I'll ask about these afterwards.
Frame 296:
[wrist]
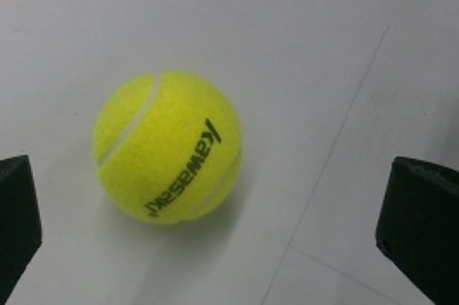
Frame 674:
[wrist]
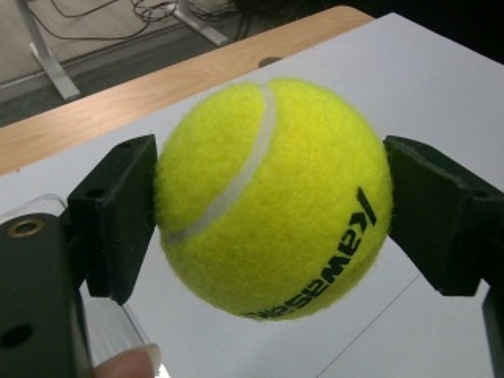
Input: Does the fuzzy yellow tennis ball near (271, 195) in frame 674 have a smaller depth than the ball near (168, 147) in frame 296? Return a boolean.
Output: true
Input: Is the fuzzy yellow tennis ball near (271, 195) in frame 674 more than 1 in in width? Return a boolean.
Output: true
